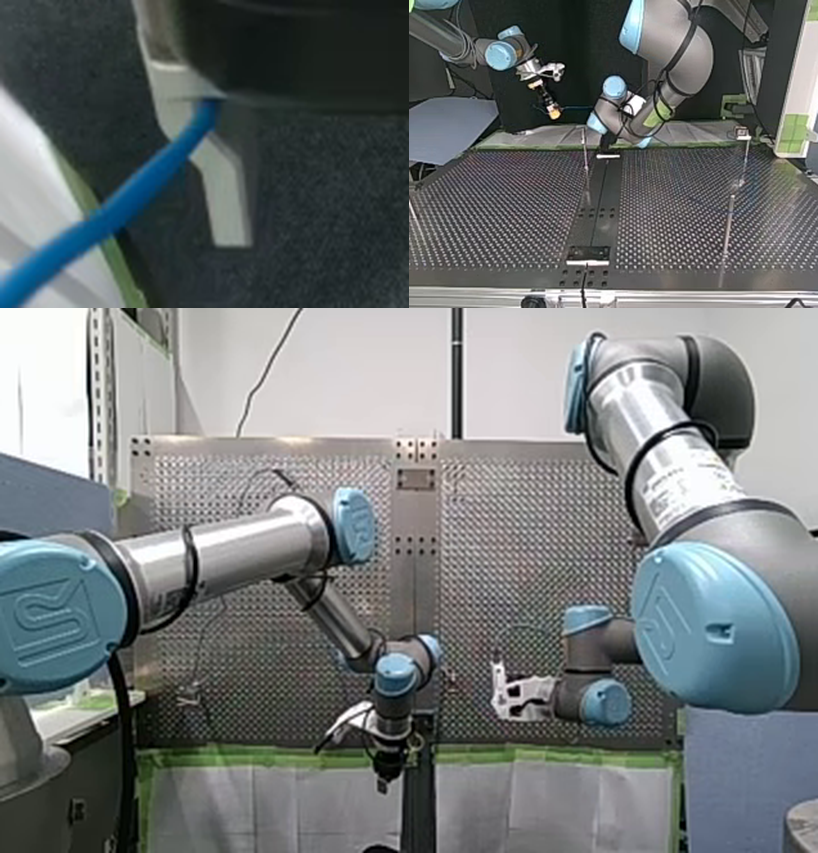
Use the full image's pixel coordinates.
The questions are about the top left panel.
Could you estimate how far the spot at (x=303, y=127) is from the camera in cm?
From the lens, the spot at (x=303, y=127) is about 72.3 centimetres away.
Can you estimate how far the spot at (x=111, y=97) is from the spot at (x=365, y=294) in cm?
The estimated distance from the spot at (x=111, y=97) to the spot at (x=365, y=294) is 33.6 centimetres.
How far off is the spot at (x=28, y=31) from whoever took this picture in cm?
From the viewpoint of this photo, the spot at (x=28, y=31) is 81.2 centimetres away.
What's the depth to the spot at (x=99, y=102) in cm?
By my estimate, the spot at (x=99, y=102) is 81.2 centimetres from the camera.
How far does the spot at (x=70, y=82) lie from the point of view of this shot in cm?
From where the picture was taken, the spot at (x=70, y=82) is about 81.3 centimetres away.
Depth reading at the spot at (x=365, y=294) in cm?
The distance from the camera to the spot at (x=365, y=294) comes out to 56.1 centimetres.
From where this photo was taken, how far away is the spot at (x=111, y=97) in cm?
Along the camera's viewing axis, the spot at (x=111, y=97) is 81.0 centimetres out.
